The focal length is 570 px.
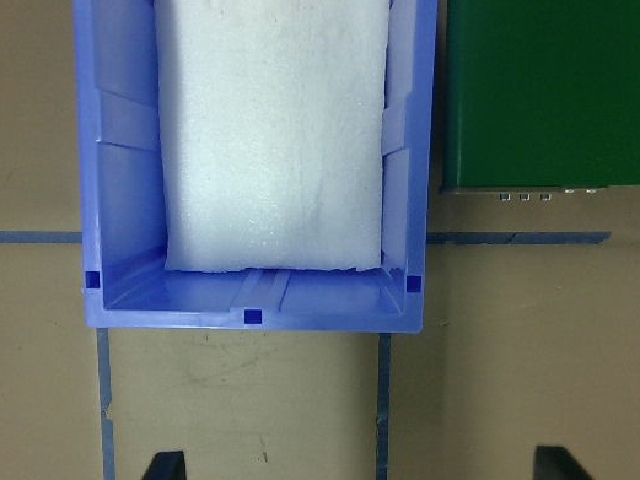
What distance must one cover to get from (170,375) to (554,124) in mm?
358

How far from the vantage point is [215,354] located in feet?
1.577

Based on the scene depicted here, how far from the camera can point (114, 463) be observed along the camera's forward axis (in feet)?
1.611

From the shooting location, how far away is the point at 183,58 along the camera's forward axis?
421 millimetres

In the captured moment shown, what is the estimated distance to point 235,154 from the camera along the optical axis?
429 mm

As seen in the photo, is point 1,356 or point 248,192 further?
point 1,356

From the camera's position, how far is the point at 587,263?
0.476 m

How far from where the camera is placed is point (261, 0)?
0.418m

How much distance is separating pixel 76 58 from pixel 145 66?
0.087 m

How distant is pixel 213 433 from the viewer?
0.489m

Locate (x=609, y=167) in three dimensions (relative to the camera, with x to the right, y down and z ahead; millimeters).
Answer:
(198, -49, 393)

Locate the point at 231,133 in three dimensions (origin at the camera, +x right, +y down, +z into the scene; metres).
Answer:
(-0.066, -0.080, 0.427)

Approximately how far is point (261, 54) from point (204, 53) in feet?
0.136

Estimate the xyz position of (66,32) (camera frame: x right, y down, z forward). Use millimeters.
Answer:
(-199, -163, 450)

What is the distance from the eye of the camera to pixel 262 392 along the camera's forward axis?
485mm

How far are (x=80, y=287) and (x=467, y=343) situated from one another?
32.9cm

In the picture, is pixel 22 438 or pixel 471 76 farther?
pixel 22 438

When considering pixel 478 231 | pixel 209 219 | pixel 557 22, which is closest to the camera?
pixel 557 22

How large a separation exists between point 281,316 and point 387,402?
0.196m

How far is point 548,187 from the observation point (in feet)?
1.296

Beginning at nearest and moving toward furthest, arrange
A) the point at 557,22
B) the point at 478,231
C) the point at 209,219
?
the point at 557,22 < the point at 209,219 < the point at 478,231

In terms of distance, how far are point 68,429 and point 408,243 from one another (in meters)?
0.351
